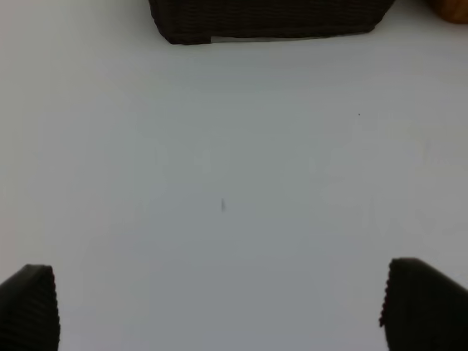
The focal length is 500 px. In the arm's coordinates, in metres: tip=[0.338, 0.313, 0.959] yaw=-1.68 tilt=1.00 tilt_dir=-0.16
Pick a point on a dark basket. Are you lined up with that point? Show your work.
Dark basket: pixel (269, 2)
Where the gripper would land, going straight down: below the image
Offset right in the image ~ 0.077 m
Offset up in the image ~ 0.360 m
Image right, in the arm's axes = (cos(yaw), sin(yaw)) = (cos(-1.68), sin(-1.68)) = (-0.109, -0.994)
Image up, in the arm's axes = (-sin(yaw), cos(yaw)) = (0.994, -0.109)
Move = offset right * image right + offset up * image up = 0.077 * (-0.109, -0.994) + 0.360 * (0.994, -0.109) = (0.349, -0.116) m
Target = tip + move = (0.338, 0.313) + (0.349, -0.116) = (0.687, 0.197) m
Distance to move = sqrt(0.349**2 + (-0.116)**2) = 0.368 m
Lined up (within 0.02 m)? 0.368 >= 0.02, so no
